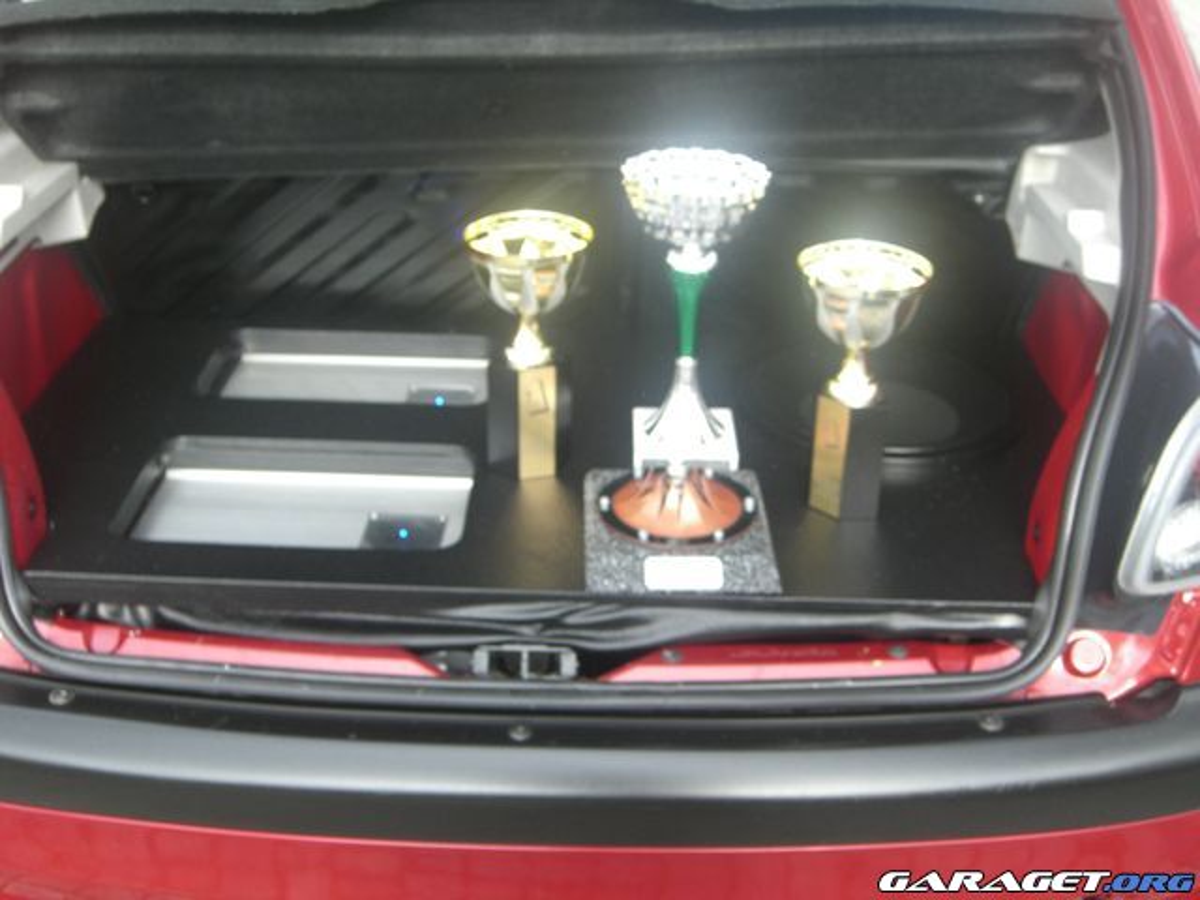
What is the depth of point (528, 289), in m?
1.34
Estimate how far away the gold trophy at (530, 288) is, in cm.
140.9
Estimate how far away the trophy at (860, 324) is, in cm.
133.9
